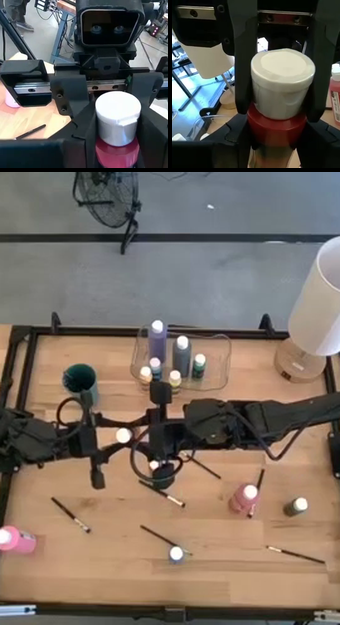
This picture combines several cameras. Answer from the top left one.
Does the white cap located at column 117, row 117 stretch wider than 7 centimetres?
no
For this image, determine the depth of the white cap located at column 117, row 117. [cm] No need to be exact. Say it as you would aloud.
eight centimetres
